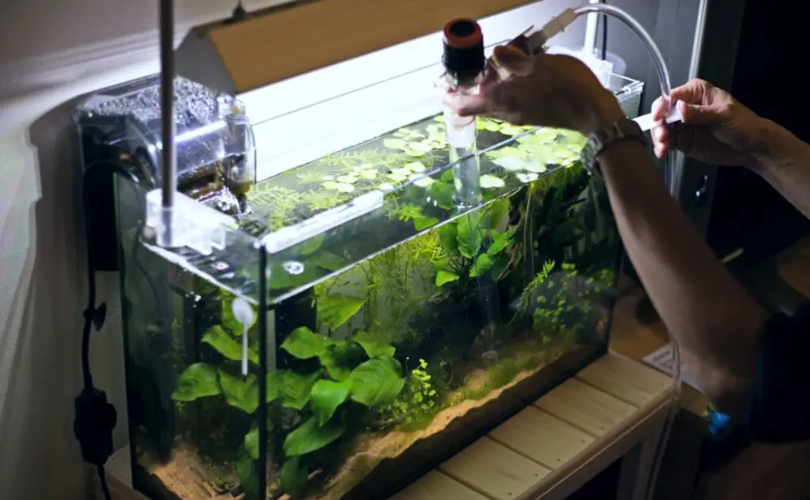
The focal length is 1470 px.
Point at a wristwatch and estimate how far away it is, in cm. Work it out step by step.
Location: (607, 139)
Endpoints: (582, 161), (637, 123)
Apparent size = √((637 − 582)² + (161 − 123)²) = 67 px
Actual size ≈ 6.1 cm
Depth = focal length × actual size ÷ apparent size = 1470 × 6.1 ÷ 67 = 133.8 cm
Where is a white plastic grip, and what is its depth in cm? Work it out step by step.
Location: (650, 123)
Endpoints: (636, 122), (679, 114)
Apparent size = √((679 − 636)² + (122 − 114)²) = 44 px
Actual size ≈ 4.6 cm
Depth = focal length × actual size ÷ apparent size = 1470 × 4.6 ÷ 44 = 153.7 cm
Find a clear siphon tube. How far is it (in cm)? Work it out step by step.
Location: (458, 87)
Endpoints: (461, 19), (464, 205)
Apparent size = √((464 − 461)² + (205 − 19)²) = 186 px
Actual size ≈ 17.0 cm
Depth = focal length × actual size ÷ apparent size = 1470 × 17.0 ÷ 186 = 134.4 cm
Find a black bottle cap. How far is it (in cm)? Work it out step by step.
Location: (463, 49)
Endpoints: (462, 19), (465, 80)
Apparent size = √((465 − 462)² + (80 − 19)²) = 61 px
Actual size ≈ 5.5 cm
Depth = focal length × actual size ÷ apparent size = 1470 × 5.5 ÷ 61 = 132.5 cm
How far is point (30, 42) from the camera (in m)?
1.304
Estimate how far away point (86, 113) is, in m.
1.348
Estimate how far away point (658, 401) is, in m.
1.707
